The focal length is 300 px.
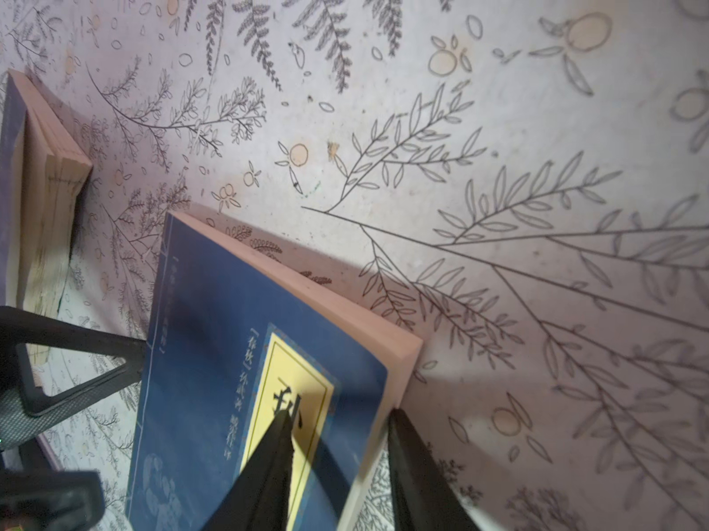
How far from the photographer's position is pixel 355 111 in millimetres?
103

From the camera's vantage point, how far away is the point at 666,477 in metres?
0.076

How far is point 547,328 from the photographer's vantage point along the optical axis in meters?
0.084

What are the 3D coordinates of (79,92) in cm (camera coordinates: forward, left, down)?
(18.8, 18.4, -10.8)

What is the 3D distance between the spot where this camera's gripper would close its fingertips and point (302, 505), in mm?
27

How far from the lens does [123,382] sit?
0.519 feet

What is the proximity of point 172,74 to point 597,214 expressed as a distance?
0.183m

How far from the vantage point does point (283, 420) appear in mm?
88

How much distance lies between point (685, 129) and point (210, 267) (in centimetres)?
14.2

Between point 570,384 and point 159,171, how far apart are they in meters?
0.193

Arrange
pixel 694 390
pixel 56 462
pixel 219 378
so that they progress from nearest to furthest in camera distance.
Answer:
pixel 694 390 → pixel 219 378 → pixel 56 462

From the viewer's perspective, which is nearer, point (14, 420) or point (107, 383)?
point (14, 420)

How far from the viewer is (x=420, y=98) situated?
0.093 meters

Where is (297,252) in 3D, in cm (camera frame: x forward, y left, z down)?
(11.9, 2.3, -0.5)

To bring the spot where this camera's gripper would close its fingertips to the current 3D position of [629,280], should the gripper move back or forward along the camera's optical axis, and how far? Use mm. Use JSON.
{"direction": "back", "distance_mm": 20}

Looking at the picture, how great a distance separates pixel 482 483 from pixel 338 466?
0.045m

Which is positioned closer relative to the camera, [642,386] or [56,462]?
[642,386]

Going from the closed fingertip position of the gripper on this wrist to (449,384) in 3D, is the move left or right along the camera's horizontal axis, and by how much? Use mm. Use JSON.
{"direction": "right", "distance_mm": 34}

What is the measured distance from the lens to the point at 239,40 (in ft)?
0.404

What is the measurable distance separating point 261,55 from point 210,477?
163 millimetres

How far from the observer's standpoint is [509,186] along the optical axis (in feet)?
0.277

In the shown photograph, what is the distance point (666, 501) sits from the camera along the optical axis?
3.01 inches

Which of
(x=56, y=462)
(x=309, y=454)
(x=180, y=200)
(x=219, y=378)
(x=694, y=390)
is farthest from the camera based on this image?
(x=56, y=462)

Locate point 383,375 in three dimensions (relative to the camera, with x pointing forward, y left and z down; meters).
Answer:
(0.081, -0.008, 0.027)

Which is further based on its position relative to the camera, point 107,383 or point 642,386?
point 107,383

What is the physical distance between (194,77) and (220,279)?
95mm

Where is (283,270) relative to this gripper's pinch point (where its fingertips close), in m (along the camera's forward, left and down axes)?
(0.018, 0.023, -0.048)
